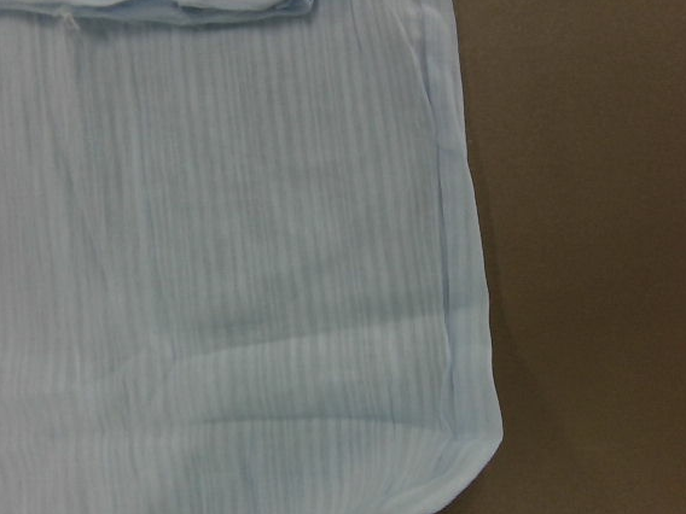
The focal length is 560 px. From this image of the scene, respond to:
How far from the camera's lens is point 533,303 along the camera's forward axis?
21.5 centimetres

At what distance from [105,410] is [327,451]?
0.296ft

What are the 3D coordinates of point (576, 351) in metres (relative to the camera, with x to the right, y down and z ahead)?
(0.089, 0.036, 0.213)

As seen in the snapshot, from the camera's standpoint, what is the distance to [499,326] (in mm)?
215

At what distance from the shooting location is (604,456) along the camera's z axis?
0.21m

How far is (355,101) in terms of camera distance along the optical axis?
0.22 meters

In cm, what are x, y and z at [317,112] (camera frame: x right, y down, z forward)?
(-1.0, -5.8, 22.3)

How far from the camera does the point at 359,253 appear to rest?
22.0cm

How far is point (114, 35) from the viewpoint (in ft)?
0.75

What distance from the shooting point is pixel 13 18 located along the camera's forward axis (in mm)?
233

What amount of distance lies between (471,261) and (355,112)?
0.243 ft

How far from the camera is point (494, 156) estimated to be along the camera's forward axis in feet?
0.72

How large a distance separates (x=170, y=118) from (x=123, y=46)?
36mm

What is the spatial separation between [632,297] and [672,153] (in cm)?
5.7

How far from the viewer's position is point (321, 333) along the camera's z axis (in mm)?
220

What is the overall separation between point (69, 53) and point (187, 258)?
9.9cm

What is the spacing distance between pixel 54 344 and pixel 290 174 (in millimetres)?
118

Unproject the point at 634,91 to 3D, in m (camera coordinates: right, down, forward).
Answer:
(0.112, -0.064, 0.215)
